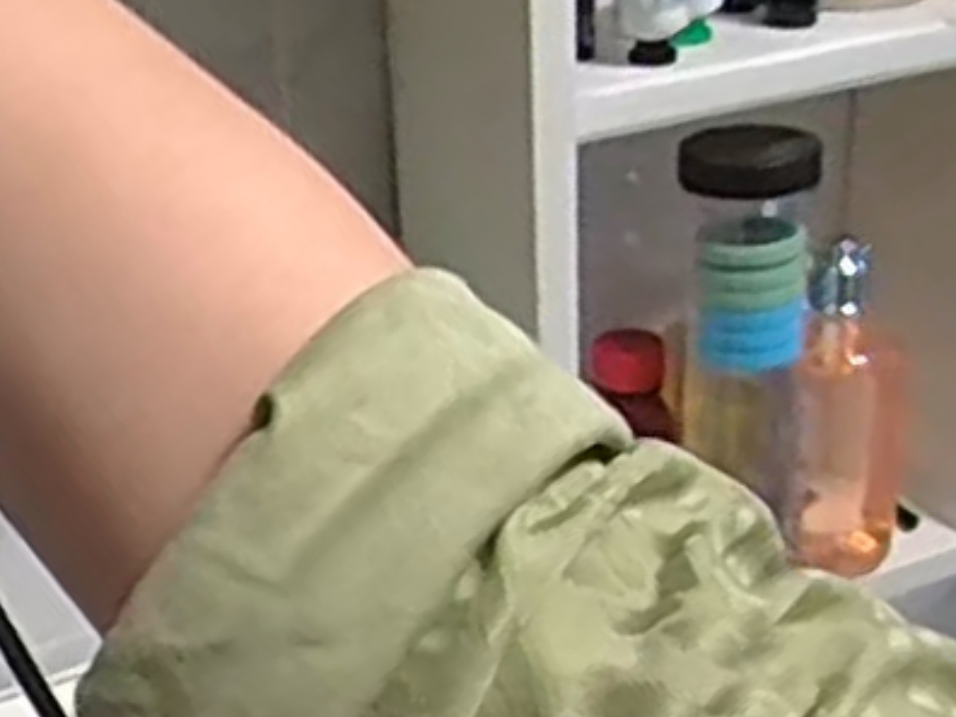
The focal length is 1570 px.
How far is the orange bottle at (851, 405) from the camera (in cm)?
65.8
